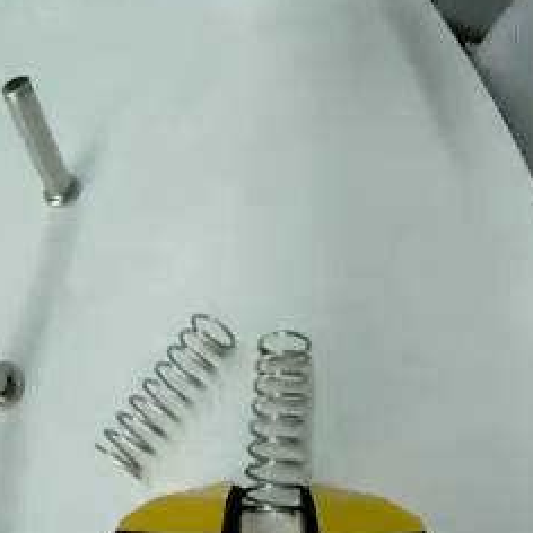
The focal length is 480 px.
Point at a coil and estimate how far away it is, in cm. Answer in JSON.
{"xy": [276, 470], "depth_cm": 12.7}
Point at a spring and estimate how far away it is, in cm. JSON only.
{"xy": [156, 409], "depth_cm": 13.9}
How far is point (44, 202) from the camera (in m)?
0.191
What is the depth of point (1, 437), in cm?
13.4
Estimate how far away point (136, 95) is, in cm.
23.2
